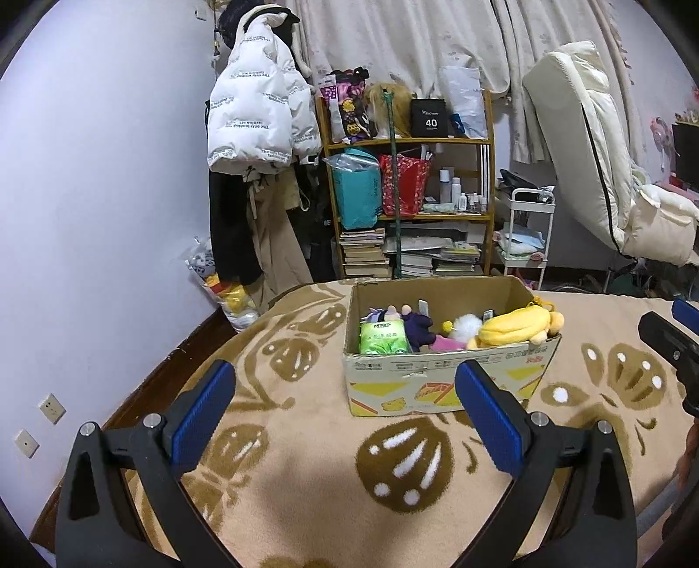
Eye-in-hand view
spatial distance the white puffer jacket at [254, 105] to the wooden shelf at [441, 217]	0.830 m
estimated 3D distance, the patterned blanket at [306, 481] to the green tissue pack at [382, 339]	0.185 m
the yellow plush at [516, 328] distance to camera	0.229 m
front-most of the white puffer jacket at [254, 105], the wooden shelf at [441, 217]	The white puffer jacket
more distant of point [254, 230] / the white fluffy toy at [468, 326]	Point [254, 230]
